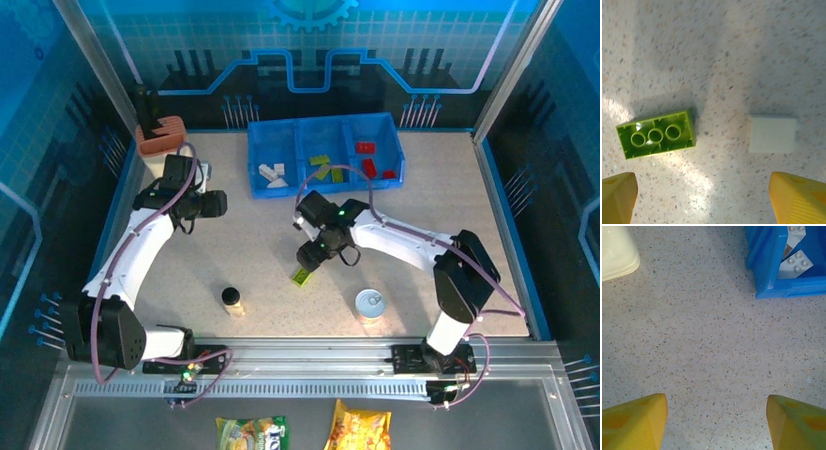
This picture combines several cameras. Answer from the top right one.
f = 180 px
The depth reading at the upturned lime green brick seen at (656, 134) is 16.1 cm.
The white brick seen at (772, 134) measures 3.7 cm across.
